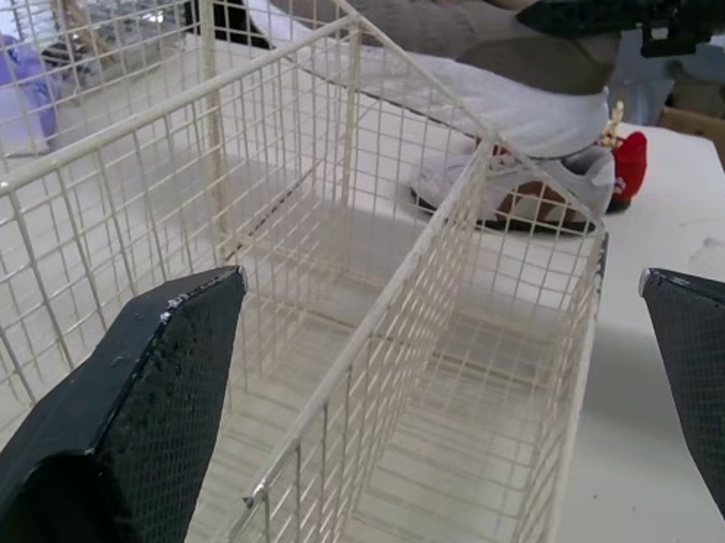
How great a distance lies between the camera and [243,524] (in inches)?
4.46

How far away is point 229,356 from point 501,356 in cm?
28.3

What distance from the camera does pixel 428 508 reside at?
0.902ft

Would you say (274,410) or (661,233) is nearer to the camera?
(274,410)

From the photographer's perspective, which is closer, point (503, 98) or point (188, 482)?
point (188, 482)

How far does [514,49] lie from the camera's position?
1.074 feet

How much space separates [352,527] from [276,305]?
0.487 feet

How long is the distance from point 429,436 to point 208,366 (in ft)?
0.788

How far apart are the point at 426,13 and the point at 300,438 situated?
283mm

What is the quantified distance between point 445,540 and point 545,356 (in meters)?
0.138

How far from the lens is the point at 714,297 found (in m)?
0.076

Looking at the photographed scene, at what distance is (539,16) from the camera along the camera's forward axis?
317 millimetres

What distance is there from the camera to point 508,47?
1.076 ft

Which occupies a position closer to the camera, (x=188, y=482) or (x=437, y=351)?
(x=188, y=482)

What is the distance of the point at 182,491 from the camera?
2.99 inches

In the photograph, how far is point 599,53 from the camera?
1.048 feet

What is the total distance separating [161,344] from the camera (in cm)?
7.0

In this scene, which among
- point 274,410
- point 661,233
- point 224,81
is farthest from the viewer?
point 661,233

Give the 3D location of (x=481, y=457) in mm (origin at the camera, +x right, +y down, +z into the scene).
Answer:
(61, 96, 298)

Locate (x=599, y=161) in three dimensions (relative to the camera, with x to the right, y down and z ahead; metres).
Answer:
(0.191, -0.088, 0.451)

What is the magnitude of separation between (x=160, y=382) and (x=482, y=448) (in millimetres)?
262

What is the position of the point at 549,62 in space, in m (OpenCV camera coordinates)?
(0.109, -0.122, 0.325)

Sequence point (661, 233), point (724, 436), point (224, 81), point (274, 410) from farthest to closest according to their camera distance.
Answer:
point (661, 233)
point (274, 410)
point (224, 81)
point (724, 436)
